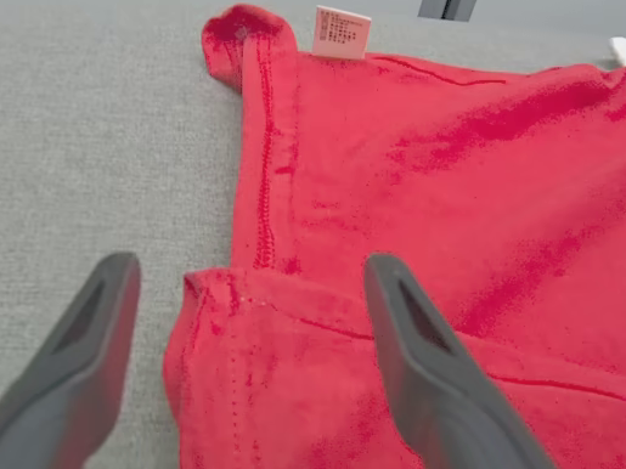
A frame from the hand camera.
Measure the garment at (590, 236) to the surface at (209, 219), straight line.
approx 5.3 in
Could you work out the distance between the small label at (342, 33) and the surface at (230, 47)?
About 2.1 in, straight-line.
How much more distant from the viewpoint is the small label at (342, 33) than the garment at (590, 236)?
by 2.7 in
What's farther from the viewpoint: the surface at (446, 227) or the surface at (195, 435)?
I think the surface at (446, 227).
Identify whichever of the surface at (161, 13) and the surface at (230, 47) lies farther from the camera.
The surface at (161, 13), I'd say.
